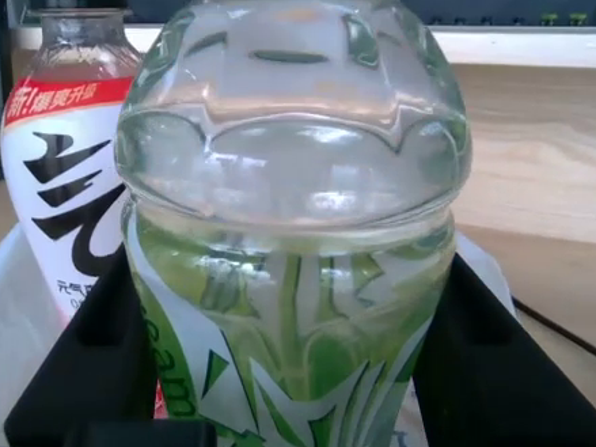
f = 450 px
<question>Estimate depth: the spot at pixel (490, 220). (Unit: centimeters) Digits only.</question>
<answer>44.7</answer>
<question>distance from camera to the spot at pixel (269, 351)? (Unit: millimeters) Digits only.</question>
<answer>76</answer>
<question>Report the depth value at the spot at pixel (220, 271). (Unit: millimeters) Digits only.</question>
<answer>72</answer>
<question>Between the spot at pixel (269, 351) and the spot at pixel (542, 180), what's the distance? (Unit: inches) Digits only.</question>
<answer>16.3</answer>
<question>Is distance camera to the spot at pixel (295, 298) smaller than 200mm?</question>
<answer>Yes</answer>
